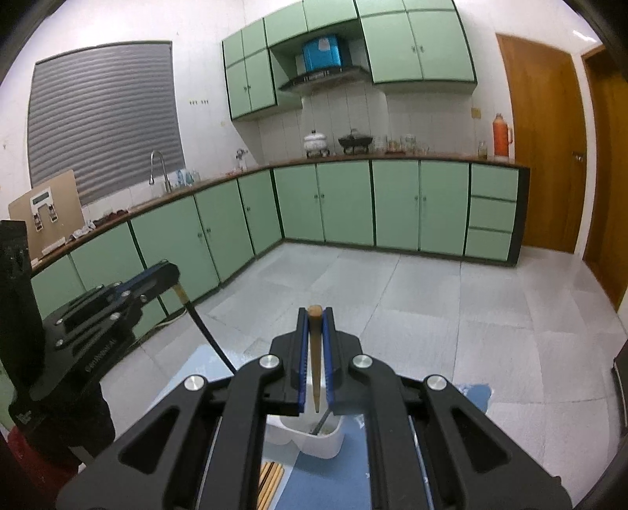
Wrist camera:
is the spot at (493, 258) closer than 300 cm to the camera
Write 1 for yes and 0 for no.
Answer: 1
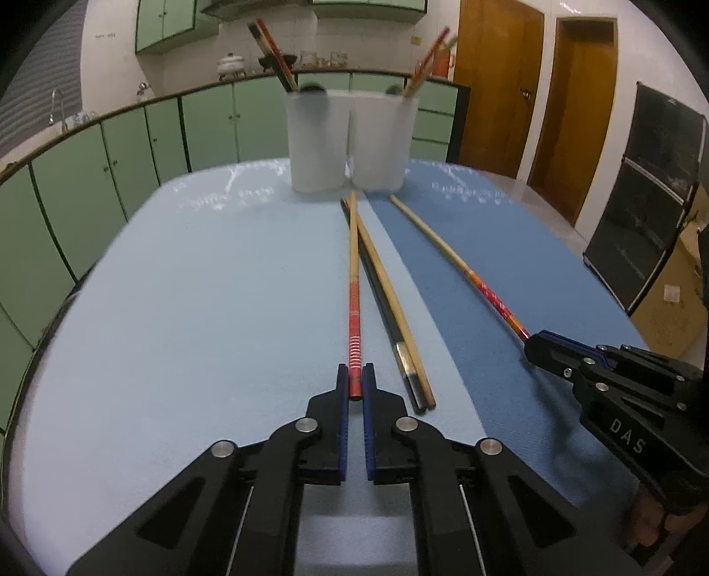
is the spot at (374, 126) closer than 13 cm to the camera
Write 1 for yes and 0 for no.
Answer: 0
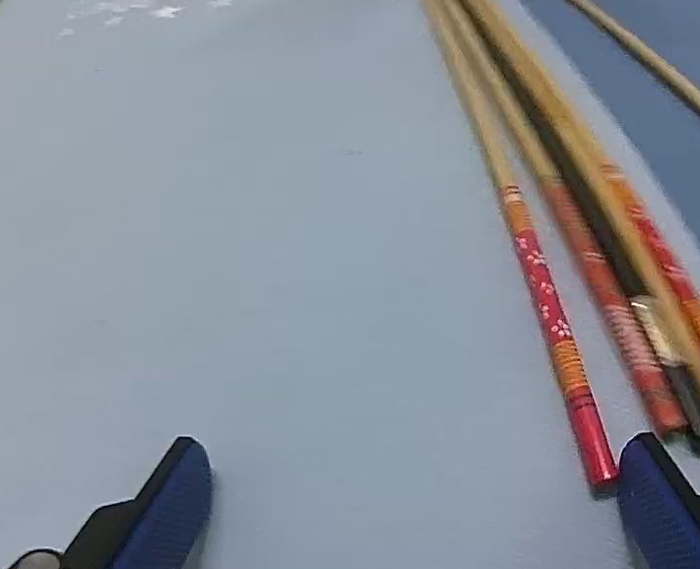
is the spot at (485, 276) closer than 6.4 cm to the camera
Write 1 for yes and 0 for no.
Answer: 0
